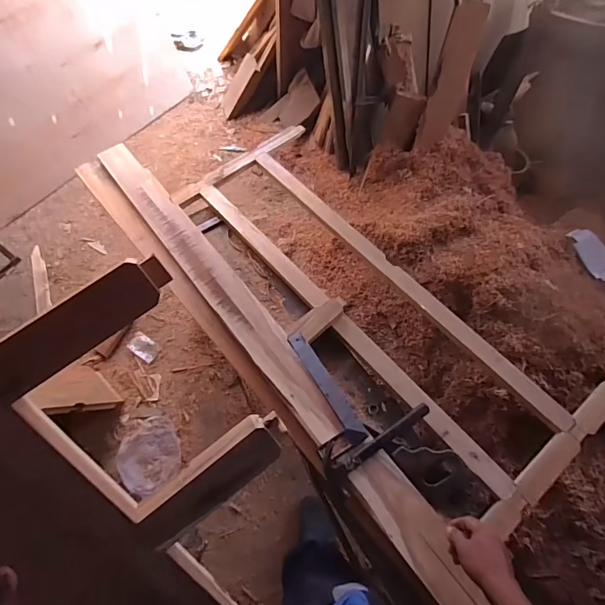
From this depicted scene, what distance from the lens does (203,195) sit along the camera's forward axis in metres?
1.359

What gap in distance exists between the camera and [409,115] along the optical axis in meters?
1.622

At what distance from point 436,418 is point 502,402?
38.3 cm

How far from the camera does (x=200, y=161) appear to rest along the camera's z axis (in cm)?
215.5

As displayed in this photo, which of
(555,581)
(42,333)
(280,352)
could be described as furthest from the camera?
(555,581)

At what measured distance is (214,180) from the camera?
1.381 meters

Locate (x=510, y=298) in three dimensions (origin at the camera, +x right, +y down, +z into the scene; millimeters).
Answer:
(651, -14, 1277)

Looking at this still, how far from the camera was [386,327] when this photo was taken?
4.805 ft

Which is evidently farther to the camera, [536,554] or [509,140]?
[509,140]

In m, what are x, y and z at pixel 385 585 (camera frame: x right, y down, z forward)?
(0.184, 0.627, 0.932)

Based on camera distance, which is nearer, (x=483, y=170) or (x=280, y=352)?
(x=280, y=352)

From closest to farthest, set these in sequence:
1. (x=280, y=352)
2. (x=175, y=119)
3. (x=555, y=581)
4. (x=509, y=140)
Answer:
(x=280, y=352) → (x=555, y=581) → (x=509, y=140) → (x=175, y=119)

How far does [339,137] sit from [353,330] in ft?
3.314

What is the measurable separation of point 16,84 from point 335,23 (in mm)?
1466

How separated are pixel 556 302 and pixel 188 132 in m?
1.990

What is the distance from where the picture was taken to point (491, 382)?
4.133 ft

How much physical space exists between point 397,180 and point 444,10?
2.225ft

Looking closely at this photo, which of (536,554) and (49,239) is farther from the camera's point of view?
(49,239)

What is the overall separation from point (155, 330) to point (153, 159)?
1.011 m

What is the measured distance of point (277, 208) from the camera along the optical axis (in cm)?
198.9

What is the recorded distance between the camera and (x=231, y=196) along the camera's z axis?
2.030 m

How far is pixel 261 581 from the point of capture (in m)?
1.352

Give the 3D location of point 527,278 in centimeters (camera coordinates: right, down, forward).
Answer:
(71.9, -7.9, 130.0)
